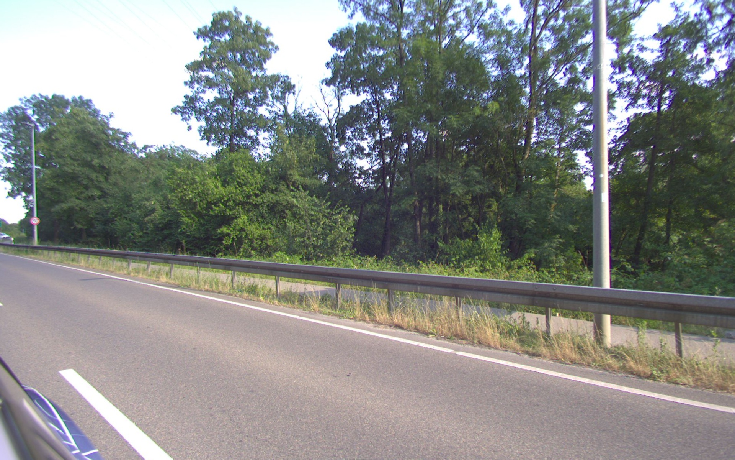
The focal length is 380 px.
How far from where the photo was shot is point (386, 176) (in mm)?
25685

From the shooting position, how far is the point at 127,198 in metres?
32.2

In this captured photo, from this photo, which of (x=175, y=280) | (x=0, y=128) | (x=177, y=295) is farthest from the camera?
(x=0, y=128)

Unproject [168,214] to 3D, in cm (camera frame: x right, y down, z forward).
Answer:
(-1176, -84, 2326)

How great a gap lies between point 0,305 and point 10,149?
6299cm

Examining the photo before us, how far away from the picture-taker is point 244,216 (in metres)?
18.6

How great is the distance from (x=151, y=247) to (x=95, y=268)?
27.4ft

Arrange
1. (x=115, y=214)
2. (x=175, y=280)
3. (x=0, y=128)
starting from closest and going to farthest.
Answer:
(x=175, y=280), (x=115, y=214), (x=0, y=128)

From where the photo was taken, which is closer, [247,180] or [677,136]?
[677,136]

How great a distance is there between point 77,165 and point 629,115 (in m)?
41.2

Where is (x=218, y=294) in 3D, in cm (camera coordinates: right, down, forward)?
(-357, 160, 947)

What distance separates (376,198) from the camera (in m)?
24.5

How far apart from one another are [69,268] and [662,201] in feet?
89.0

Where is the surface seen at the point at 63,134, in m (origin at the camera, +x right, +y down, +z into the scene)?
(-33.69, -10.33, 43.15)

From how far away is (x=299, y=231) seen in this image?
62.0ft

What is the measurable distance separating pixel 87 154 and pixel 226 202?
26174 millimetres

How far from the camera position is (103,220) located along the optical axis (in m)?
33.2

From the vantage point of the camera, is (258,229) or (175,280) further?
(258,229)

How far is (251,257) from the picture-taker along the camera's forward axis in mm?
18044

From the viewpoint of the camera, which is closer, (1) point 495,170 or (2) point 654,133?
(2) point 654,133

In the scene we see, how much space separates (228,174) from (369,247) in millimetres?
12090

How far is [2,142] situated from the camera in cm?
5597

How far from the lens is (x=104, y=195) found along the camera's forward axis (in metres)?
36.3
